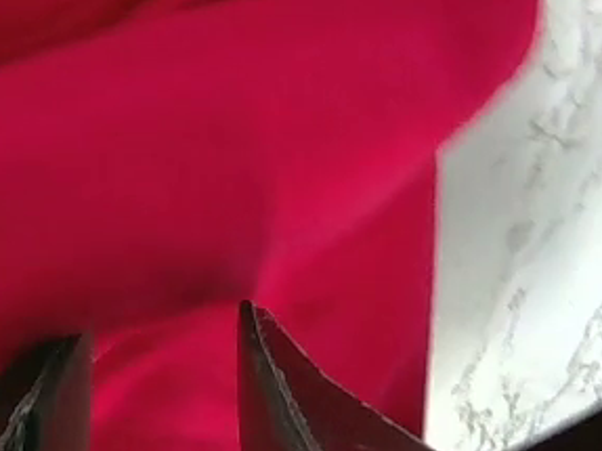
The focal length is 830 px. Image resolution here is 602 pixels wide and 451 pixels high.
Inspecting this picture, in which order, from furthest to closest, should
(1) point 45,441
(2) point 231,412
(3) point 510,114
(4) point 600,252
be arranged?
(4) point 600,252 > (3) point 510,114 > (2) point 231,412 > (1) point 45,441

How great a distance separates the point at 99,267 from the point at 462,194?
154mm

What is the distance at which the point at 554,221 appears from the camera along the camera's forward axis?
1.001ft

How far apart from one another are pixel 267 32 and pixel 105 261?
1.94 inches

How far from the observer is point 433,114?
167 millimetres

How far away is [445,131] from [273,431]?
9.4 cm

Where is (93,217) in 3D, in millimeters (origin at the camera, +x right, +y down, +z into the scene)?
(-33, -1, 129)

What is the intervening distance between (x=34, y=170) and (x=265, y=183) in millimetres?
42

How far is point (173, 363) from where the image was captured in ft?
0.552

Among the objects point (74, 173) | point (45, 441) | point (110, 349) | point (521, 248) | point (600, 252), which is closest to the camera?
point (45, 441)

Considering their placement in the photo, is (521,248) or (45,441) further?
(521,248)

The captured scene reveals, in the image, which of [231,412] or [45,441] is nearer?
[45,441]

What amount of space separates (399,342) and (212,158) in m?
0.090

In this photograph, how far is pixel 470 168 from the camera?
0.849ft

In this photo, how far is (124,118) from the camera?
0.131m

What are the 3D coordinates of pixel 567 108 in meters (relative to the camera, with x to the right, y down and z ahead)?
(0.083, -0.038, 0.277)

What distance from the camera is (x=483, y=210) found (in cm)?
27.3

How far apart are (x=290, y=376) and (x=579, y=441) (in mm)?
119

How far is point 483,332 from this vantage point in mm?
309

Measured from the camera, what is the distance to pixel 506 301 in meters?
0.310

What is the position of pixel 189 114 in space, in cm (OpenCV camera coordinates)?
(-1.9, -1.9, 13.7)

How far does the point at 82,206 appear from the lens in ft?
0.419
